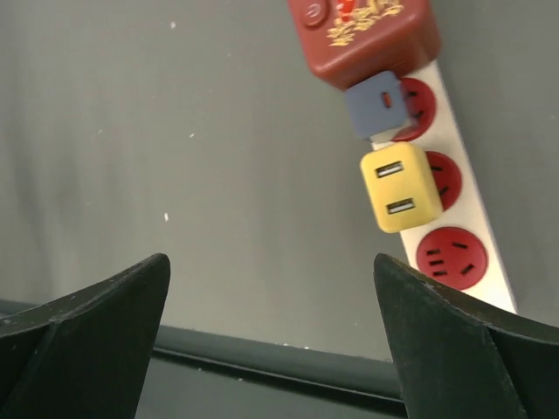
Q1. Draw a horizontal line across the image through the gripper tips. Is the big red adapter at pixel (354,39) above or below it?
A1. above

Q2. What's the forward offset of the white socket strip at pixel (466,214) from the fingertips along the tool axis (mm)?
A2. approx. 39mm

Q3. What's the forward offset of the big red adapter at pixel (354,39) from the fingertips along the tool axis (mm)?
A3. approx. 73mm

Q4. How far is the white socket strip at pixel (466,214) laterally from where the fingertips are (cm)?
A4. 10.7cm right

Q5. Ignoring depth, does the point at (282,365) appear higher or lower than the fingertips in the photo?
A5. lower

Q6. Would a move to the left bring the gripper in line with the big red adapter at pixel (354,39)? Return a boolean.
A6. false

